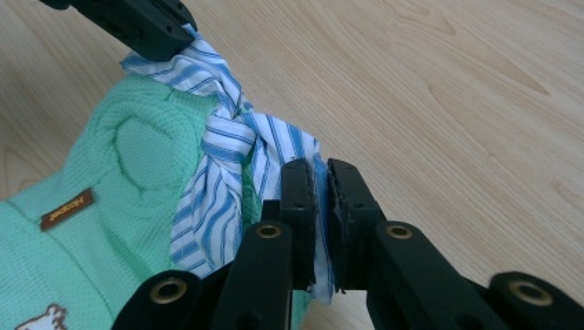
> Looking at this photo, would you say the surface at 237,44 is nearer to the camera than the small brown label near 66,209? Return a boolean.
false
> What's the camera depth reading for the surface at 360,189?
0.082 metres
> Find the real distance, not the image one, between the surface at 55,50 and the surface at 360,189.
0.256 metres
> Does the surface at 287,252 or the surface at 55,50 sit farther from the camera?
the surface at 55,50
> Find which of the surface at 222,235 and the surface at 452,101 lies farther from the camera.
the surface at 452,101
